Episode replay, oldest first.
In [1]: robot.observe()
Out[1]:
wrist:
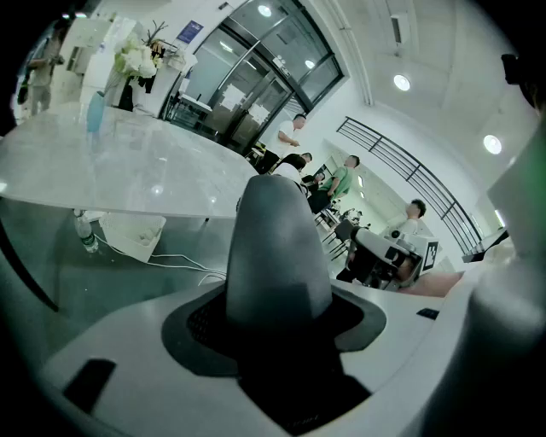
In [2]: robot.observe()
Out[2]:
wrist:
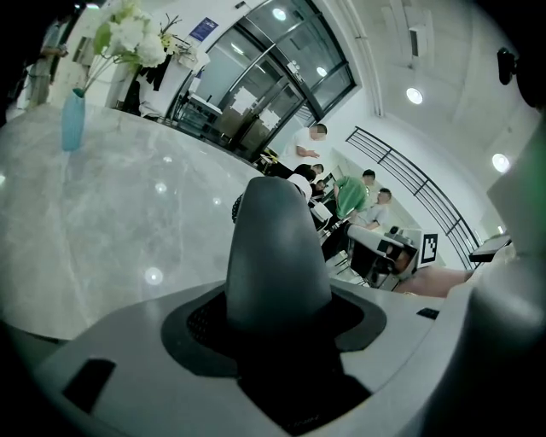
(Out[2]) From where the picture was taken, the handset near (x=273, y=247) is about 8 cm away.
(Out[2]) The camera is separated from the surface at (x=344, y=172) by 477 cm.
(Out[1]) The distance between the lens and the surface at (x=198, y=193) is 32 cm.
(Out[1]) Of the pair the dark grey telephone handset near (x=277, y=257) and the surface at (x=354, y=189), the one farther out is the surface at (x=354, y=189).
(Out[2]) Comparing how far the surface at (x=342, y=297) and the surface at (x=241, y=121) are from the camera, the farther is the surface at (x=241, y=121).
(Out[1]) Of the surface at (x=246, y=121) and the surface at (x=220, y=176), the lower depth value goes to the surface at (x=220, y=176).
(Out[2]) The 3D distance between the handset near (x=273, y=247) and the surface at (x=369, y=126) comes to 566 cm.
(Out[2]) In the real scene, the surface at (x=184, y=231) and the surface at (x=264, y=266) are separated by 20 cm, point to point.
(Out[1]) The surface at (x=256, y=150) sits 324 cm from the camera.
